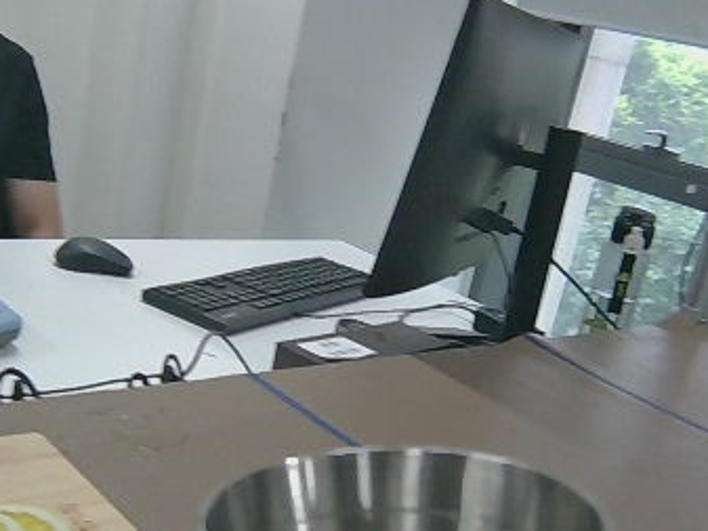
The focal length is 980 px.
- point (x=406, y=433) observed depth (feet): 2.6
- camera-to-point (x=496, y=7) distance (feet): 3.2
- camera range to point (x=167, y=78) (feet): 8.7
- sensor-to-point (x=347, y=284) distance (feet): 4.9
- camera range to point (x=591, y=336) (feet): 3.9
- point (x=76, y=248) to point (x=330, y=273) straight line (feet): 1.3
